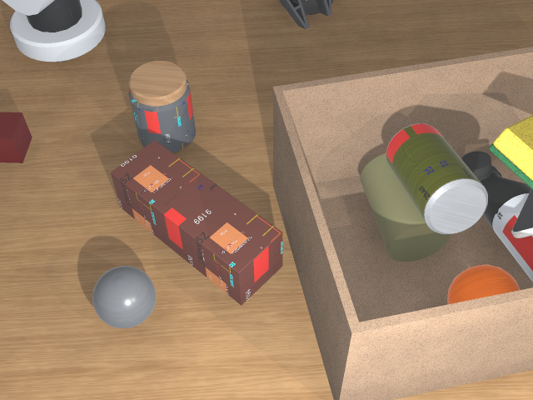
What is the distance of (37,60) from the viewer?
3.363 feet

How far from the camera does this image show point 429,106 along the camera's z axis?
800mm

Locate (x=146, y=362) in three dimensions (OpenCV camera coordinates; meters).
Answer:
(-0.127, 0.172, 0.723)

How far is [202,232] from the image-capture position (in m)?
0.741

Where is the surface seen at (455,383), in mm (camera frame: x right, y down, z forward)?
(192, 187, 696)

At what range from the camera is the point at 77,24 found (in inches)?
40.20

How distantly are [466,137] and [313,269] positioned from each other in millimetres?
311

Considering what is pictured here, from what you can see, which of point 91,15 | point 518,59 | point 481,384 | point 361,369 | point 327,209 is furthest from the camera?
point 91,15

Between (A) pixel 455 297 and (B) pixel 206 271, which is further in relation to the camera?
(B) pixel 206 271

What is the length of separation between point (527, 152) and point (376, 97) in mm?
188

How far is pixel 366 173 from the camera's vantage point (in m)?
0.811

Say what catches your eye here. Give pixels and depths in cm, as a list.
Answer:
- can (436, 179): 66.3 cm
- jar (162, 105): 83.3 cm

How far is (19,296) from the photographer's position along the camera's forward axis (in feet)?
2.539

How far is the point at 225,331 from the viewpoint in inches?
29.29

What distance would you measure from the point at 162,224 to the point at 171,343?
0.135 meters

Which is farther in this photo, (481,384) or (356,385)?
(481,384)

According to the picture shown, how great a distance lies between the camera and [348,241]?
0.812 m

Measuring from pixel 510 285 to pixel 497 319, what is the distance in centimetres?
11.0
